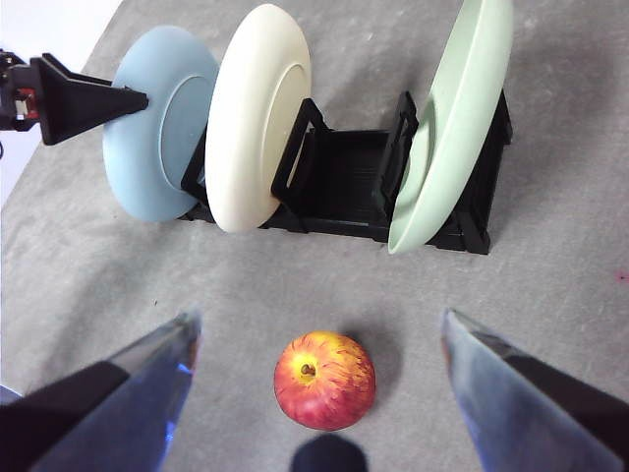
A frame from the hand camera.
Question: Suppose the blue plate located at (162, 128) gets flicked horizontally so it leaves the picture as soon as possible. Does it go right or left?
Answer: Left.

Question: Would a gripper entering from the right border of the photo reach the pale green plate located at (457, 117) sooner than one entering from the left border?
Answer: Yes.

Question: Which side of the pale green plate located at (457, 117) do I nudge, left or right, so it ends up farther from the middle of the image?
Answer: Left.

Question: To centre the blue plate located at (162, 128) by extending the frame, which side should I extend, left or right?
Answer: Left.

